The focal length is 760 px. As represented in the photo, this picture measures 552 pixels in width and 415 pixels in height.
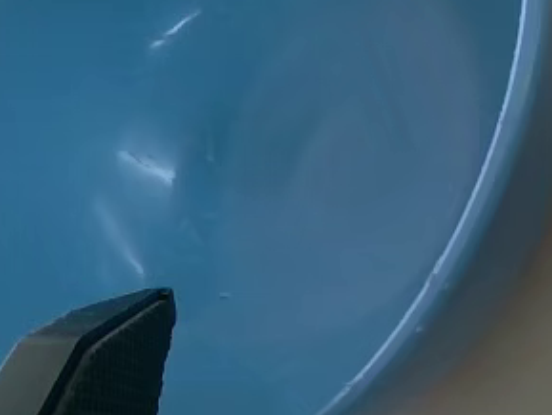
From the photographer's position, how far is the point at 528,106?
73 millimetres

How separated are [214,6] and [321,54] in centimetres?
2.9

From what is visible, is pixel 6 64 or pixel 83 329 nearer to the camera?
pixel 83 329

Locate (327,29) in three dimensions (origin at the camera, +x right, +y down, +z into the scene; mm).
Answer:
(11, -36, 157)

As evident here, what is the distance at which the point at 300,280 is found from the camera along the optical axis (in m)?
0.149

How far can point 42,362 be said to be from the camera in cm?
7.6

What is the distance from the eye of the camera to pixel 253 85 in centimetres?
16.8

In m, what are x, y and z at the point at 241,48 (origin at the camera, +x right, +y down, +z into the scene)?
(-0.007, -0.035, 0.169)

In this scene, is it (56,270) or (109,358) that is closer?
(109,358)

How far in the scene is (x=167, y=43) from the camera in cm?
17.5

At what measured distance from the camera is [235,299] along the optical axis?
0.157 meters

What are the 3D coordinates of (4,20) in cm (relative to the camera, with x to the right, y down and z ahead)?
(-5.7, -3.9, 16.7)

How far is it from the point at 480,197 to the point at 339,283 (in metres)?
0.070

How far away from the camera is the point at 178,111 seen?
0.571ft

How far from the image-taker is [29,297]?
0.513ft

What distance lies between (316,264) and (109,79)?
0.215 ft

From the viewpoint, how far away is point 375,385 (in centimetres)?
7.8

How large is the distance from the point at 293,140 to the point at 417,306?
8.7cm

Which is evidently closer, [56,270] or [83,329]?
[83,329]

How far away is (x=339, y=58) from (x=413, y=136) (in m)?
0.028

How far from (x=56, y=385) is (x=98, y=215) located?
0.332 ft
